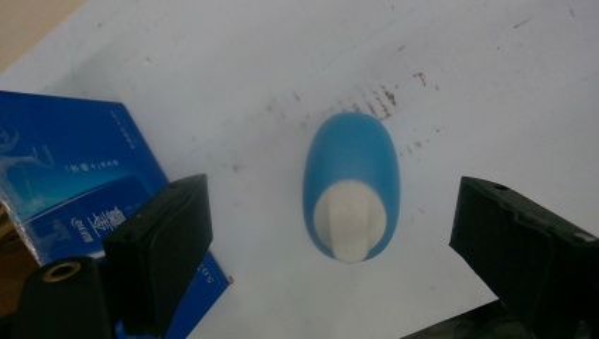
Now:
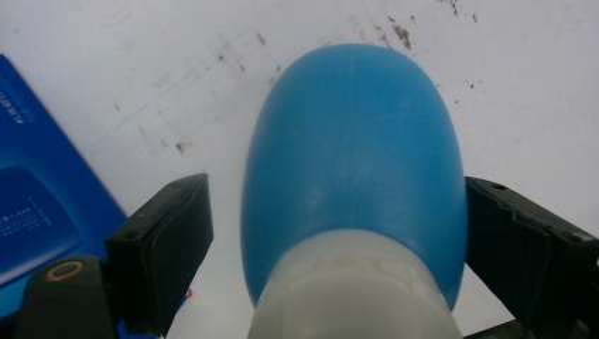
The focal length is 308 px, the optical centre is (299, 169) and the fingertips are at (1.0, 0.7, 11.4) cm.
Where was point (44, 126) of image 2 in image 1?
[143, 150]
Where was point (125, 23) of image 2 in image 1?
[206, 84]
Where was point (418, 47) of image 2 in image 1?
[401, 104]
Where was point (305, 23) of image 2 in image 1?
[327, 88]
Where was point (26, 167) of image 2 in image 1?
[137, 177]
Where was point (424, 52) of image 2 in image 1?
[405, 108]
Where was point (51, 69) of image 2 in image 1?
[152, 113]
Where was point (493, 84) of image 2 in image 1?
[452, 129]
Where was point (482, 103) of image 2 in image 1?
[445, 142]
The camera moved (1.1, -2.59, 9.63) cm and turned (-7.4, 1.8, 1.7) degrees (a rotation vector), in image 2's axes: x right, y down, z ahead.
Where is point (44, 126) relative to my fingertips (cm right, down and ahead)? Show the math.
Same point in image 1: (143, 150)
Lens distortion: small
Without the rotation = (143, 150) rotated by (7.4, -1.8, -1.7) degrees = (127, 114)
Parallax in x = 127 - 44 = 83 px
Pixels from centre = 127 - 299 = -172 px
Depth = (focal length · move right - pixels from centre · move ahead) / parallax = (308 · 1.1 - (-172) · 9.63) / 83 = (338.8 - (-1656.36)) / 83 = 1995.16 / 83 = 24.0 cm
Right of the camera ≈ -20.1 cm
Down from the camera ≈ -3.5 cm
From the fingertips = (right, down, depth) - fingertips = (-20.1, -3.5, 24.0) - (1.0, 0.7, 11.4) = (-21.1, -4.2, 12.6) cm
Would the fingertips close on that exact spot? no
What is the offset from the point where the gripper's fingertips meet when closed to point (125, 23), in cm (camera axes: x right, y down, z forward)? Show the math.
Same point in image 1: (206, 84)
Lens distortion: small
Without the rotation = (206, 84) rotated by (7.4, -1.8, -1.7) degrees = (188, 41)
Parallax in x = 188 - 125 = 63 px
Pixels from centre = 188 - 299 = -111 px
Depth = (focal length · move right - pixels from centre · move ahead) / parallax = (308 · 1.1 - (-111) · 9.63) / 63 = (338.8 - (-1068.93)) / 63 = 1407.73 / 63 = 22.3 cm
Right of the camera ≈ -12.8 cm
Down from the camera ≈ -10.8 cm
From the fingertips = (right, down, depth) - fingertips = (-12.8, -10.8, 22.3) - (1.0, 0.7, 11.4) = (-13.8, -11.5, 10.9) cm
Would the fingertips close on that exact spot? no
